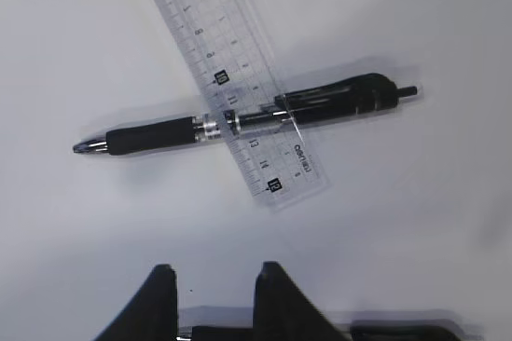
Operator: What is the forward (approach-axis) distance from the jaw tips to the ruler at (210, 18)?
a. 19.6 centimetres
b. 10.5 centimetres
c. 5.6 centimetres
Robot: b.
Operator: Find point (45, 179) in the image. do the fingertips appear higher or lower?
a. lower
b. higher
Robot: a.
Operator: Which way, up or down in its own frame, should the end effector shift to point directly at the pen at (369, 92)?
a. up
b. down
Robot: a.
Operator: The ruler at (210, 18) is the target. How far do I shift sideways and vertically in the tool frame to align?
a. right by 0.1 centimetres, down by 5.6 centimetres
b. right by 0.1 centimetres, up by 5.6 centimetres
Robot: b.
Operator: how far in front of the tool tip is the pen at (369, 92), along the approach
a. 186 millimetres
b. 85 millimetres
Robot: b.
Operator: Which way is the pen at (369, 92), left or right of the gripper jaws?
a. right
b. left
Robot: a.
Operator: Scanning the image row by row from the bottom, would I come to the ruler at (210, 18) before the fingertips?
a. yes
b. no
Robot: b.
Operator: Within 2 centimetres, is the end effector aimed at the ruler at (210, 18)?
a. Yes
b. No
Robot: b.
